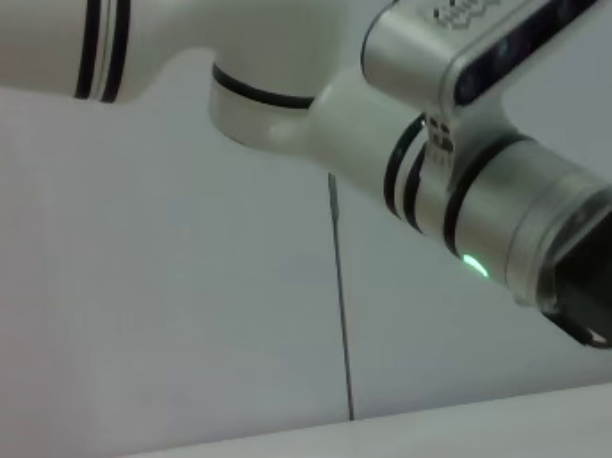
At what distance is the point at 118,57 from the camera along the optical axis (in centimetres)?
48.0

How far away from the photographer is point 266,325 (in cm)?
81.9

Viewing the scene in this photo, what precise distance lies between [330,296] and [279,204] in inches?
3.27

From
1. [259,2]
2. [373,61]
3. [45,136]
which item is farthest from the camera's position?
[45,136]

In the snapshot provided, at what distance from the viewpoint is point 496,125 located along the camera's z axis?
0.451 m

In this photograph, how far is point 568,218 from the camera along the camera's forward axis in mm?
426

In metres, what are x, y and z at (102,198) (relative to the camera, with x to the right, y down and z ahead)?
(-0.142, -0.021, 0.781)

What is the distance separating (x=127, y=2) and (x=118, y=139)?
0.302 metres

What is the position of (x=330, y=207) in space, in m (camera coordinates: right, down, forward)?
(0.019, -0.016, 0.809)

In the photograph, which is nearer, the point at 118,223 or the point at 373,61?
the point at 373,61

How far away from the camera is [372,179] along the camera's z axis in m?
0.492

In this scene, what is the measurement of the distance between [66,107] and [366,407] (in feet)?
1.041

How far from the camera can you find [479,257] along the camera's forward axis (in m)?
0.454

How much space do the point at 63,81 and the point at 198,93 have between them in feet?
0.987

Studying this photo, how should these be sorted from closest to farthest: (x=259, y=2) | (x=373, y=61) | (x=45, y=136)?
(x=373, y=61), (x=259, y=2), (x=45, y=136)

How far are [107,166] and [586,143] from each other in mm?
366

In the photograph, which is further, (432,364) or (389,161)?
(432,364)

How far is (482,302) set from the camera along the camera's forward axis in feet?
2.786

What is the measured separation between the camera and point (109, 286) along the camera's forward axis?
79.2 cm

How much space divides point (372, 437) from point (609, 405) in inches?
7.37

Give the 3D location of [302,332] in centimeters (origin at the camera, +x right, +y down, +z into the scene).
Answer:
(-0.3, 7.9, 82.5)

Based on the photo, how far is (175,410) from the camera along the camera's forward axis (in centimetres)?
81.6

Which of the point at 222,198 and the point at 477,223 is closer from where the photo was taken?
the point at 477,223
